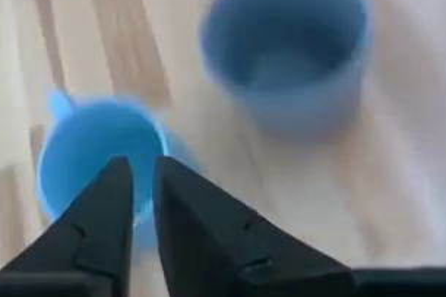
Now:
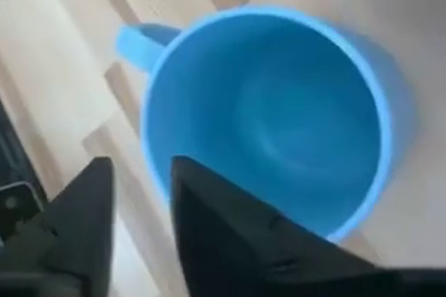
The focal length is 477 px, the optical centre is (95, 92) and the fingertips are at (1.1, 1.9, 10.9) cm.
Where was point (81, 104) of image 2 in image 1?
[5, 144]
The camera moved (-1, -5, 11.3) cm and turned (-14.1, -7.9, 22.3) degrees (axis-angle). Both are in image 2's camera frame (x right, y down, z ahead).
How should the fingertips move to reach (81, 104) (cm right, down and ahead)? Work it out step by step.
Same point in image 1: (5, 144)
Lens distortion: small
With the camera's turn undone = (5, 144) rotated by (14.1, 7.9, -22.3) degrees = (74, 46)
Disparity in y = 46 - 104 = -58 px
Pixels from centre = 46 - 92 = -46 px
Depth = (focal length · move down - pixels from centre · move ahead) / disparity = (477 · (-5) - (-46) · 11.3) / (-58) = (-2385 - (-519.8)) / (-58) = -1865.2 / (-58) = 32.2 cm
Right of the camera = (x - centre x) · depth / focal length = (81 - 95) · 32.2 / 477 = -0.9 cm
Down from the camera = (y - centre y) · depth / focal length = (104 - 92) · 32.2 / 477 = 0.8 cm
Offset = (right, down, depth) - fingertips = (-0.9, 0.8, 32.2) - (1.1, 1.9, 10.9) = (-2.0, -1.1, 21.3) cm
Would the fingertips close on that exact spot? no
